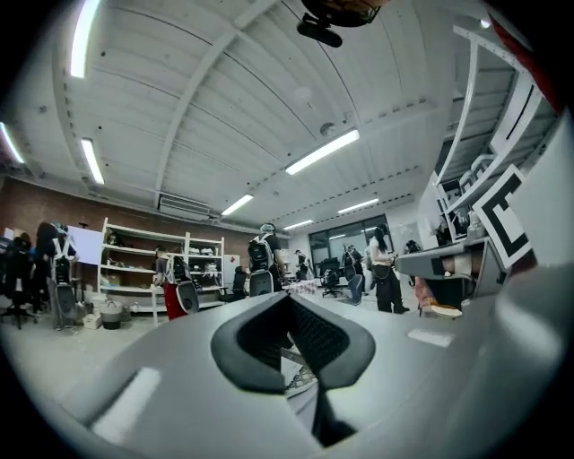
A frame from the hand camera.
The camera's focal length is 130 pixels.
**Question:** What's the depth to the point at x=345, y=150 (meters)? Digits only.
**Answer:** 2.17

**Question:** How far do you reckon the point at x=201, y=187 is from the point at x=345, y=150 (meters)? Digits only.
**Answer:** 3.25

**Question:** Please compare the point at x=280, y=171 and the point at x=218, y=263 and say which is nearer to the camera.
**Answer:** point at x=280, y=171

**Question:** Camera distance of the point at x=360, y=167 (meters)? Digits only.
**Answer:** 2.62

